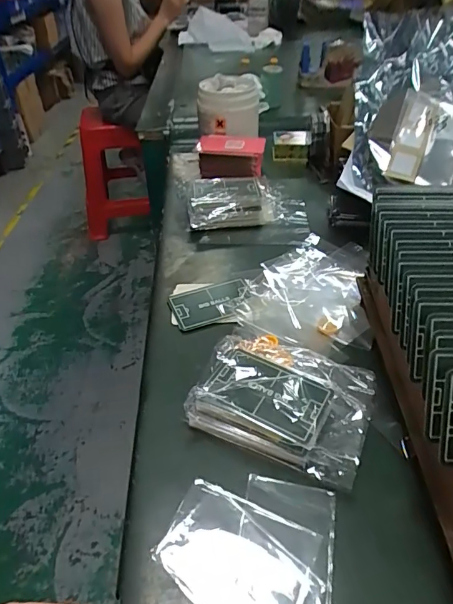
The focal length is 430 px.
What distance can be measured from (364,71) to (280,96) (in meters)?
0.240

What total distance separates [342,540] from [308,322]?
188 mm

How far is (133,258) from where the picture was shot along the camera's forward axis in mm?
1869

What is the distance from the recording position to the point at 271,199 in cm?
54.3

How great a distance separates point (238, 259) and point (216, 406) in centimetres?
21.4

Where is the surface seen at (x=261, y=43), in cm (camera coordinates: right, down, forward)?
(10.0, -73.2, 123.1)

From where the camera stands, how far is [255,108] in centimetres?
67.4

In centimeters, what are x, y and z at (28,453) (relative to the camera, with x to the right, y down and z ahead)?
(-51.5, 39.5, 112.8)

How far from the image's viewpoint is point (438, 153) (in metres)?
0.532

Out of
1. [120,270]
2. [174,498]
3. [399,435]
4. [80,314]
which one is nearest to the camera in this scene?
[174,498]

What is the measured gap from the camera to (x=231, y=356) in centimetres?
34.7

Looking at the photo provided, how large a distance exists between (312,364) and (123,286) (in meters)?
1.443

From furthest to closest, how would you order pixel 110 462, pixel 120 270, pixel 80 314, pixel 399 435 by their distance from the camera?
pixel 120 270 > pixel 80 314 > pixel 110 462 > pixel 399 435

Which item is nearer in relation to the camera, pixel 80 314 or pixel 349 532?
pixel 349 532

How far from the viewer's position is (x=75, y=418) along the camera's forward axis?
1213 millimetres

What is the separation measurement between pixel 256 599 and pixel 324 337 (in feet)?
0.712

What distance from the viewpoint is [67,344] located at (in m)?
1.456

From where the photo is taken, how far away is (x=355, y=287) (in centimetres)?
42.8

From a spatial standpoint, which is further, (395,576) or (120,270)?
(120,270)

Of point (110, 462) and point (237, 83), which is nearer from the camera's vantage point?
point (237, 83)

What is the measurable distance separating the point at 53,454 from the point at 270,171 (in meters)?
0.907

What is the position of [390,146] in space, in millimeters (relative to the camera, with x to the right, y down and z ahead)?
(201, -190, 532)

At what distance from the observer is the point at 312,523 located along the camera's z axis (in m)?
0.273
